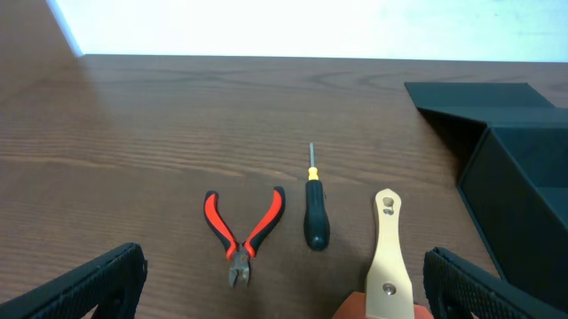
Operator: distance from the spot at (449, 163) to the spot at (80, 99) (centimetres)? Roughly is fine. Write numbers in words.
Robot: fifty-nine centimetres
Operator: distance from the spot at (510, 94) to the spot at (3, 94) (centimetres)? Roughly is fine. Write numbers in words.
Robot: eighty-seven centimetres
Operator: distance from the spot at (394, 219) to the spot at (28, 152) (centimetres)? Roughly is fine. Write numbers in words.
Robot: forty-eight centimetres
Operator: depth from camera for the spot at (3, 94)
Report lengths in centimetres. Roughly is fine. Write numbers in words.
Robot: fifty-two centimetres
